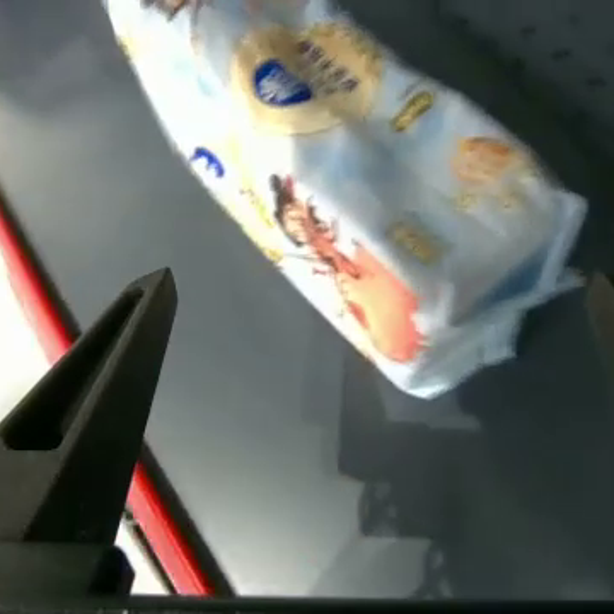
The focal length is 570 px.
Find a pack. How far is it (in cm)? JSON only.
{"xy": [355, 188], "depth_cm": 19.2}
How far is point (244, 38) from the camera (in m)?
0.21
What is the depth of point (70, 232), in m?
0.31
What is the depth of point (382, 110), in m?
0.20
